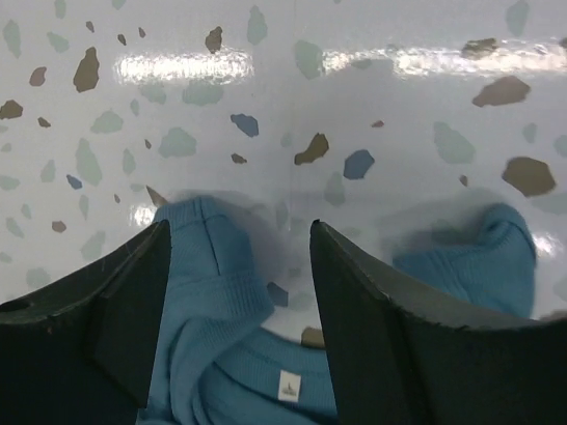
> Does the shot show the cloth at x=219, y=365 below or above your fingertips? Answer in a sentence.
In the shot, the cloth at x=219, y=365 is below the fingertips.
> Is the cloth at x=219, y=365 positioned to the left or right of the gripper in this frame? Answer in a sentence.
In this image, the cloth at x=219, y=365 sits on the gripper's left.
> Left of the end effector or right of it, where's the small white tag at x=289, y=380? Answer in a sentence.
To grasp the small white tag at x=289, y=380, the jaws have to slide right.
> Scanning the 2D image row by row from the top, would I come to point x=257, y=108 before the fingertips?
Yes.
